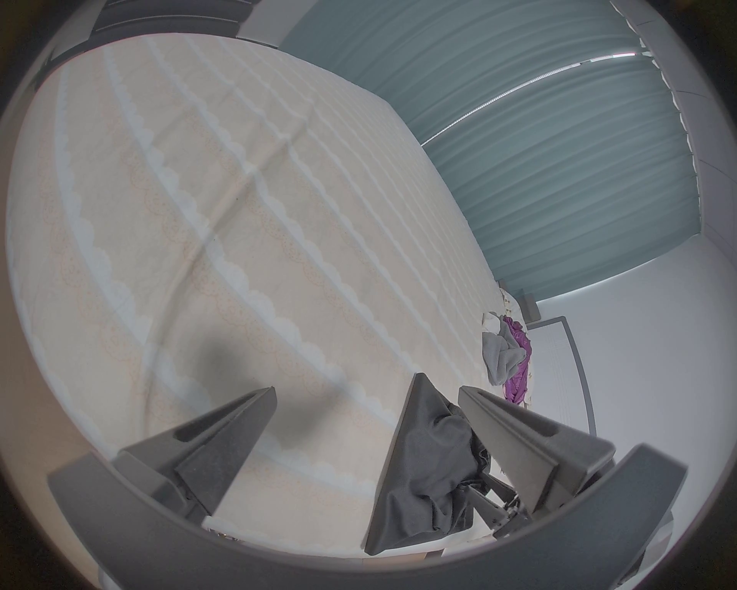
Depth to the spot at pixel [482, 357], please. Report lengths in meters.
0.502 meters.
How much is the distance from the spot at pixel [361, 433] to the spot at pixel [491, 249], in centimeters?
177.7 centimeters.
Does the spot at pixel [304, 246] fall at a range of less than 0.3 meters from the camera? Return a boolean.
True
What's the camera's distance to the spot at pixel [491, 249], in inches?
59.0 inches.
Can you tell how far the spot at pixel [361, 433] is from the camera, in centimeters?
16.4 centimeters.
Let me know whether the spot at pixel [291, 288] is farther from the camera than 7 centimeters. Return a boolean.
True
